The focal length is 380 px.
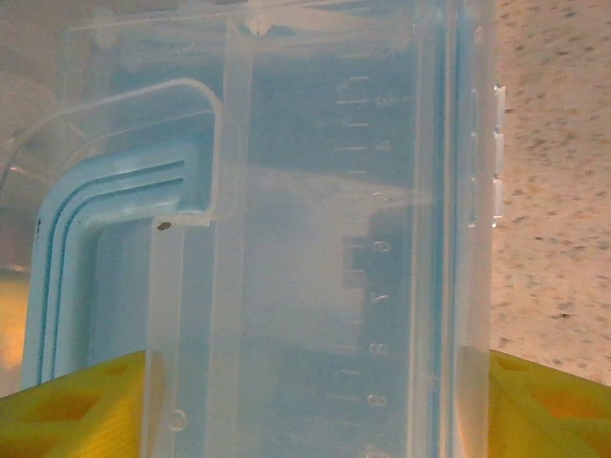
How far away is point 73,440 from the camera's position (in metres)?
0.061

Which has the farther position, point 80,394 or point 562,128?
point 562,128

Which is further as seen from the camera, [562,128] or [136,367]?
[562,128]

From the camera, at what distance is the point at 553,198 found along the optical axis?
165 millimetres

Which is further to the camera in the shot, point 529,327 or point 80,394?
point 529,327

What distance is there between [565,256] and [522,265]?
1.7 cm

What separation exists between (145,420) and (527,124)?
0.618 ft

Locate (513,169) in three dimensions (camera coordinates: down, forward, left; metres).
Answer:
(-0.030, 0.173, -0.096)

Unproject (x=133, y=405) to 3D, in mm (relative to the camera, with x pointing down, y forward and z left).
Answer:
(36, 78, 37)

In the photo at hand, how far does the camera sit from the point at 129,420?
7.6cm

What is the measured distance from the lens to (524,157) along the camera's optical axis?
0.171 m

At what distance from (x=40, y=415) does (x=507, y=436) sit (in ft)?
0.299

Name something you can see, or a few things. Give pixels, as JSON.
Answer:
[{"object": "clear lid", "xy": [315, 239]}, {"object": "blue handle", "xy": [67, 267]}]

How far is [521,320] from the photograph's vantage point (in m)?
0.168

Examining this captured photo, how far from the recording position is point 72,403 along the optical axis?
7.1 cm

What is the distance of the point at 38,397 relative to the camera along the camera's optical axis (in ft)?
0.234

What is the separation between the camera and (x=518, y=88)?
174mm

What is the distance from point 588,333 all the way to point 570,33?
0.132 metres
